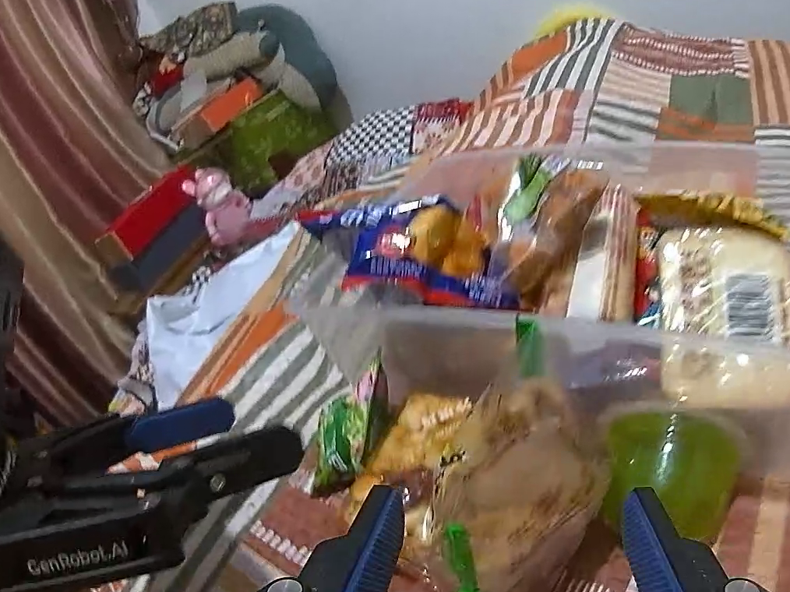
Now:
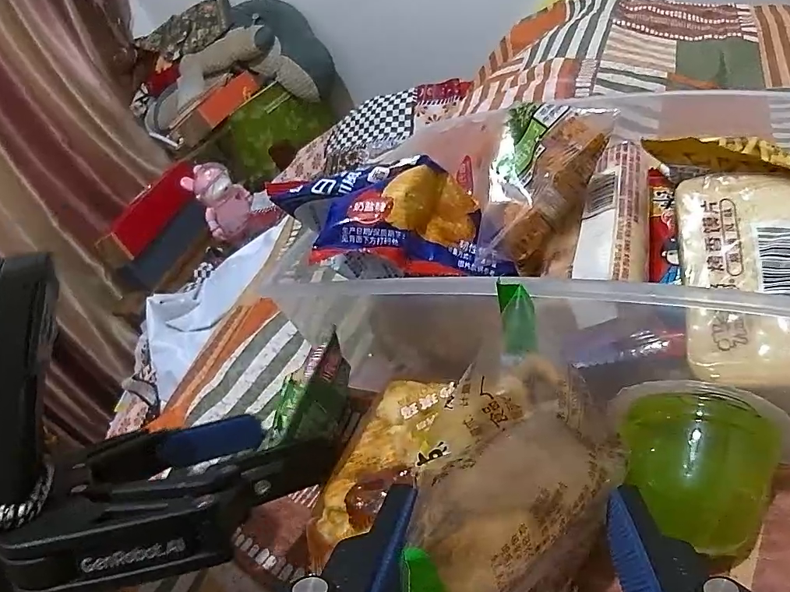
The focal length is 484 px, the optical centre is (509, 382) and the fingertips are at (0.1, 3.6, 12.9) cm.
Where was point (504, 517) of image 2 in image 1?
[513, 511]
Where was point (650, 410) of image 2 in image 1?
[631, 425]
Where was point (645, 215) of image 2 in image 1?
[632, 256]
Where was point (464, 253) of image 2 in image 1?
[475, 284]
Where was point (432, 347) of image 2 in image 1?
[444, 363]
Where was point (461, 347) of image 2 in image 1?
[470, 365]
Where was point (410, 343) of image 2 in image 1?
[424, 360]
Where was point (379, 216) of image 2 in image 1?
[403, 250]
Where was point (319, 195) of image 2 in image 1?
[347, 226]
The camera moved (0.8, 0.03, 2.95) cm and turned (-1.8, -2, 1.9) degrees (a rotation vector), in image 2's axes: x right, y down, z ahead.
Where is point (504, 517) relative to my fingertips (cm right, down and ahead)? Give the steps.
Match in image 1: (513, 511)
Lens distortion: small
Without the rotation = (513, 511) rotated by (1.8, 2, -1.9) degrees = (534, 494)
Shift in x = 534 - 504 = 30 px
Pixels from centre = 534 - 509 = 25 px
Depth = (focal length * move right - pixels from centre * move ahead) / shift = (484 * 0.8 - 25 * 2.95) / 30 = (387.2 - 73.75) / 30 = 313.45 / 30 = 10.4 cm
Right of the camera = (x - centre x) * depth / focal length = (504 - 509) * 10.4 / 484 = -0.1 cm
Down from the camera = (y - centre y) * depth / focal length = (517 - 382) * 10.4 / 484 = 2.9 cm
From the fingertips = (right, down, depth) - fingertips = (-0.1, 2.9, 10.4) - (0.1, 3.6, 12.9) = (-0.2, -0.7, -2.5) cm
If I closed now, would that point be between the fingertips? maybe
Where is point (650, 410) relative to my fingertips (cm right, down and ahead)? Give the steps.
Match in image 1: (631, 425)
Lens distortion: small
Without the rotation = (631, 425) rotated by (1.8, 2, -1.9) degrees = (650, 406)
Shift in y = 406 - 410 = -4 px, too small to triangulate
Estimated depth: about 12.8 cm
Right of the camera: about 3.9 cm
Down from the camera: about 0.8 cm
From the fingertips = (right, down, depth) - fingertips = (3.9, 0.8, 12.8) - (0.1, 3.6, 12.9) = (3.8, -2.8, -0.1) cm
If I closed now, would that point be between the fingertips? no
